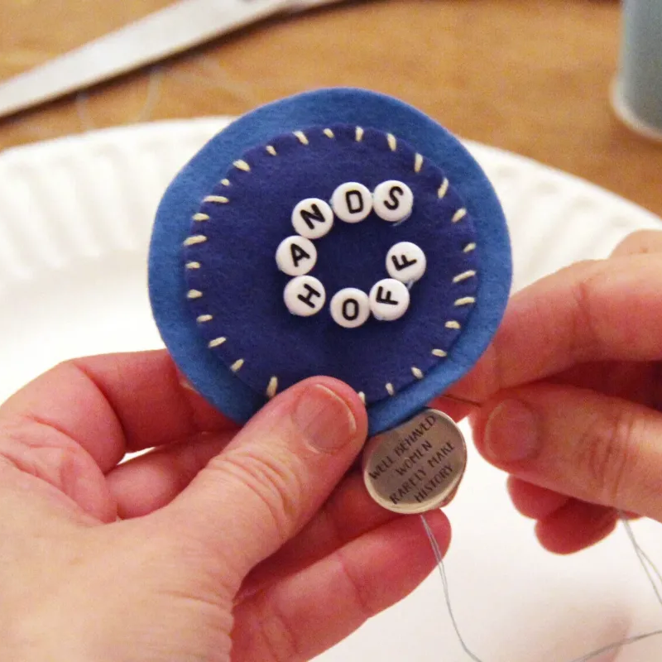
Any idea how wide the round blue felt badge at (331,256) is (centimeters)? 5
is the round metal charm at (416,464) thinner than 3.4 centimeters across yep
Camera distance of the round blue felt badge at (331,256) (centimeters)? 20
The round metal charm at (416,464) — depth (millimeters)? 205
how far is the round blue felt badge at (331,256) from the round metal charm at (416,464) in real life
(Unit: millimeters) 35
